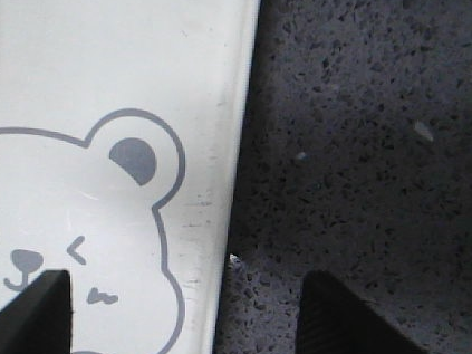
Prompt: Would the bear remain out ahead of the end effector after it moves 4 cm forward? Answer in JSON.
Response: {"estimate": true}

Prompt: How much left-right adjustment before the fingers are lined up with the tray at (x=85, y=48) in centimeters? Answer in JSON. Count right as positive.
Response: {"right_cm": -3.2}

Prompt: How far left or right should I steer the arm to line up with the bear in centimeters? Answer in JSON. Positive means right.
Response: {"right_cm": -6.4}

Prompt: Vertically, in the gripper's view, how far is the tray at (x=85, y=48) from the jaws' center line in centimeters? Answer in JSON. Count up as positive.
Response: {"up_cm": 4.4}

